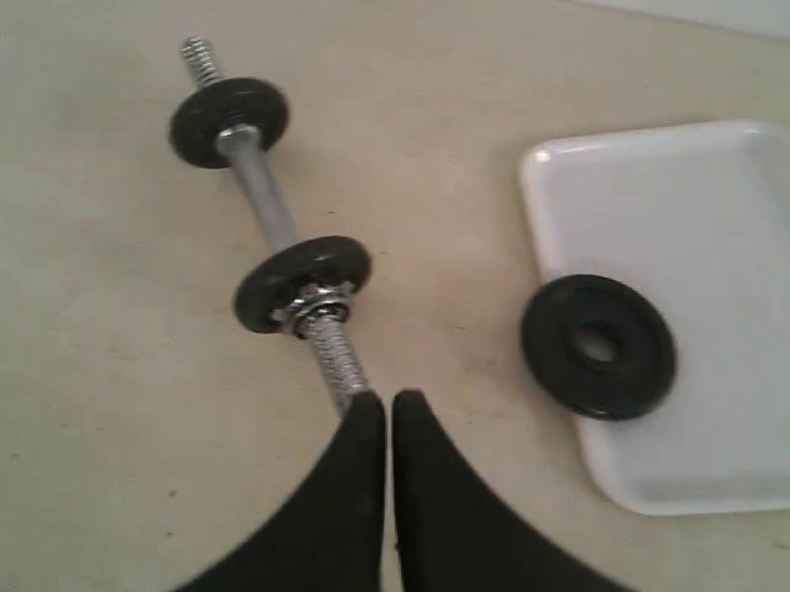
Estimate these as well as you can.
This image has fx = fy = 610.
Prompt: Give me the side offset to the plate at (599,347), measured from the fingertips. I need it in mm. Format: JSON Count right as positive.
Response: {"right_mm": 131}

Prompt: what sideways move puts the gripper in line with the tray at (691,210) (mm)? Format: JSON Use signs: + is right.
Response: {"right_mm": 220}

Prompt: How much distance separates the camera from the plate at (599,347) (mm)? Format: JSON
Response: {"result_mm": 378}

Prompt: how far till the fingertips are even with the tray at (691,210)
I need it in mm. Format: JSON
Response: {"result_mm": 325}

